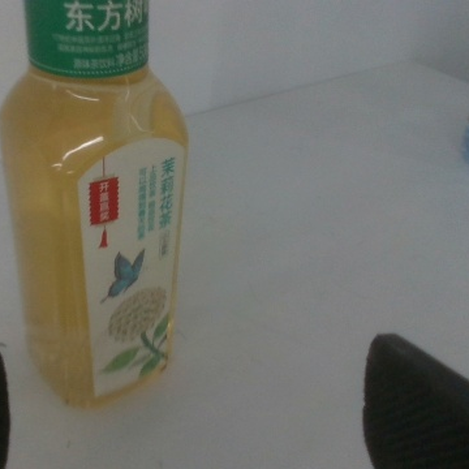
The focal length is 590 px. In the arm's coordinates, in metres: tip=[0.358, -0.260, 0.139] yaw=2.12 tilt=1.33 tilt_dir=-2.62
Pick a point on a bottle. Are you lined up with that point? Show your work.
Bottle: pixel (93, 130)
Spot straight below the gripper: below the picture
Gap right in the picture ≈ -0.026 m
Gap up in the picture ≈ 0.093 m
Picture right, in the arm's axes = (cos(yaw), sin(yaw)) = (cos(2.12), sin(2.12)) = (-0.522, 0.853)
Picture up, in the arm's axes = (-sin(yaw), cos(yaw)) = (-0.853, -0.522)
Move = gap right * picture right + gap up * picture up = -0.026 * (-0.522, 0.853) + 0.093 * (-0.853, -0.522) = (-0.066, -0.071) m
Goal = tip + move = (0.358, -0.260) + (-0.066, -0.071) = (0.292, -0.331) m
Distance to move = sqrt((-0.066)^2 + (-0.071)^2) = 0.097 m
Lined up (within 0.02 m)? 0.097 >= 0.02, so no
